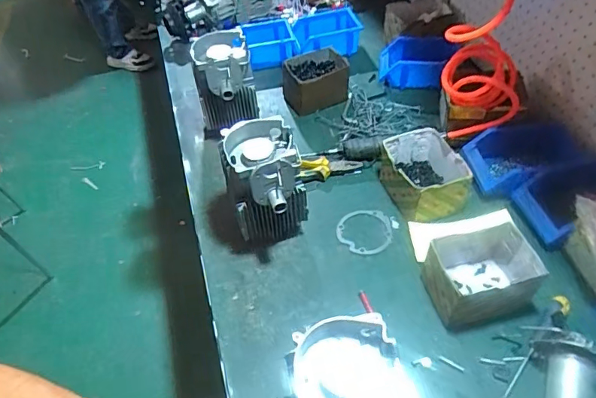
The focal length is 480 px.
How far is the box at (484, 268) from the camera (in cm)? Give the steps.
Endpoints: (425, 290), (540, 259)
Physical span ≈ 18.9 cm
Span in the image = √((540 - 425)² + (290 - 259)²) = 119 px
Distance = focal length · physical span / span in the image = 480 · 18.9 / 119 = 76.2 cm
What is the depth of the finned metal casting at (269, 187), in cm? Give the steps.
Endpoints: (250, 119), (276, 242)
Physical span ≈ 22.1 cm
Span in the image = √((276 - 250)² + (242 - 119)²) = 126 px
Distance = focal length · physical span / span in the image = 480 · 22.1 / 126 = 84.2 cm
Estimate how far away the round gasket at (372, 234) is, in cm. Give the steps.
Endpoints: (335, 232), (393, 232)
Physical span ≈ 10.9 cm
Span in the image = 393 - 335 = 58 px
Distance = focal length · physical span / span in the image = 480 · 10.9 / 58 = 90.2 cm
